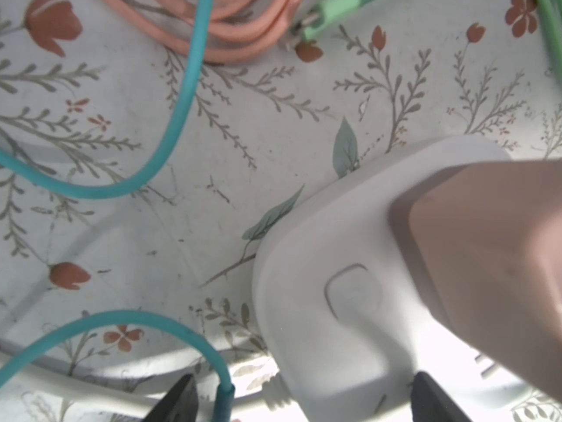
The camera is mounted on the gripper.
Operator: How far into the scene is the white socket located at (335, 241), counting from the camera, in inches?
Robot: Approx. 3.4 inches
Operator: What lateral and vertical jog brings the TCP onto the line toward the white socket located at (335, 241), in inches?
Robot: Right: 0.4 inches, up: 1.7 inches
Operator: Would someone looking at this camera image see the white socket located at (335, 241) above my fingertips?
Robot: Yes
